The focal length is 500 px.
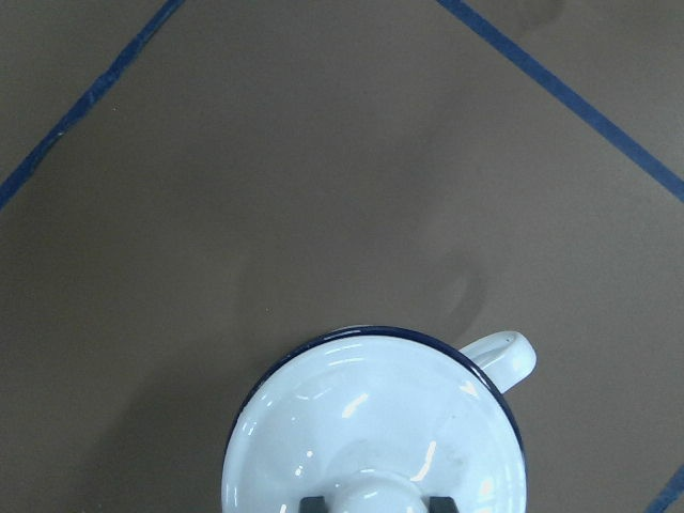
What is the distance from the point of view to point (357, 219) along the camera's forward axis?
0.284m

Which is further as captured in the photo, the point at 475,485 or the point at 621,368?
the point at 621,368

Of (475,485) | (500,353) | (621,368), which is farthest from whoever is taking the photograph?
(621,368)

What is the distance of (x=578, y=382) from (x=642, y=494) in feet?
0.230

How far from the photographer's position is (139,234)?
285mm

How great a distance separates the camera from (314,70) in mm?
289

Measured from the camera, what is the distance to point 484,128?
0.285 meters

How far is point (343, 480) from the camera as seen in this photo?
0.165 m

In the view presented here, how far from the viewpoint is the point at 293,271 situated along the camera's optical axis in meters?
0.282

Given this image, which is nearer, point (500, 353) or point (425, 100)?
point (500, 353)

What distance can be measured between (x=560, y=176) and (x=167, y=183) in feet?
0.740

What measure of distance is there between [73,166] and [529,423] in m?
0.299

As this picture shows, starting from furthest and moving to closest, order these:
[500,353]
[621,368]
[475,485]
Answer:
1. [621,368]
2. [500,353]
3. [475,485]

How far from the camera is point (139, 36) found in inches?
11.51

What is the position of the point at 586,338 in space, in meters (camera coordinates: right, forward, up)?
(0.136, 0.277, -0.045)

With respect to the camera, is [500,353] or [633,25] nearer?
[500,353]

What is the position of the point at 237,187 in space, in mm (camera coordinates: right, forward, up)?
(-60, 286, 41)

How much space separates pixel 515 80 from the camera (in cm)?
28.7

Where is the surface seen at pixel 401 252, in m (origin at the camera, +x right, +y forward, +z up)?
(0.034, 0.282, 0.003)

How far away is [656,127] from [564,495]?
8.41 inches

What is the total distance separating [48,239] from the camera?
0.939ft

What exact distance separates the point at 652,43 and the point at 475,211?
143mm

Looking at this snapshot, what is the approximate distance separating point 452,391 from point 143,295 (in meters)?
0.189
